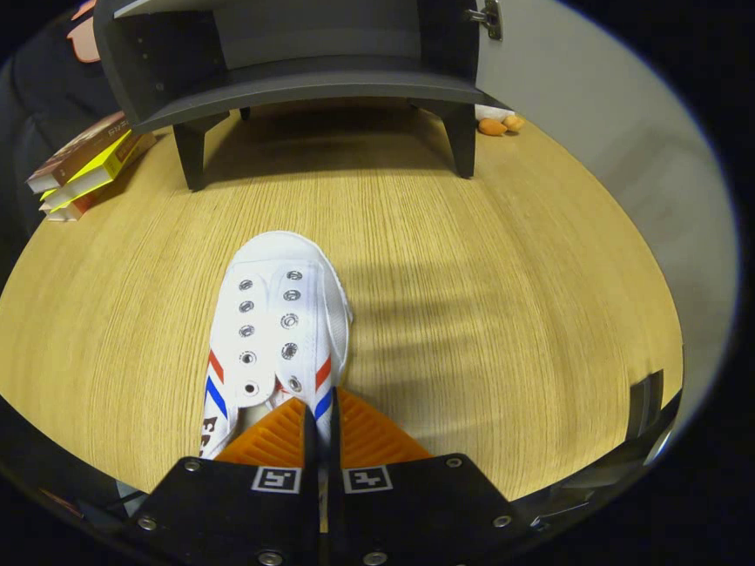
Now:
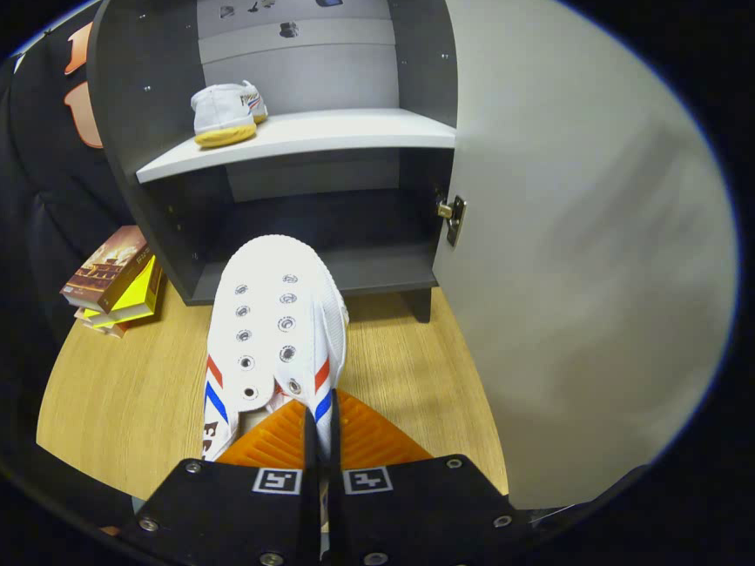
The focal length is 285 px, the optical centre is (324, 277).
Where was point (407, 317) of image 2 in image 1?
[441, 170]
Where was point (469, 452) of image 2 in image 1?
[551, 367]
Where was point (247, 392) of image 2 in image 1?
moved
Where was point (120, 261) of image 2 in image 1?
[90, 136]
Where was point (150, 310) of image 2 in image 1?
[110, 177]
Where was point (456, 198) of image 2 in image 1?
[487, 2]
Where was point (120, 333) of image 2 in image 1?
[78, 215]
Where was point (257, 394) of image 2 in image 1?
moved
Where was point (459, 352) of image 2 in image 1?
[517, 216]
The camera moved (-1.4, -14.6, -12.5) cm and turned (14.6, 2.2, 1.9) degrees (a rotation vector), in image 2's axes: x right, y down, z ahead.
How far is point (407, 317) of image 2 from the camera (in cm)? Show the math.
In image 1: (441, 170)
Lens distortion: too large to triangulate
Depth: about 45.2 cm
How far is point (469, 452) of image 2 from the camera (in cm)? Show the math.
In image 1: (551, 367)
Lens distortion: too large to triangulate
Depth: about 26.5 cm
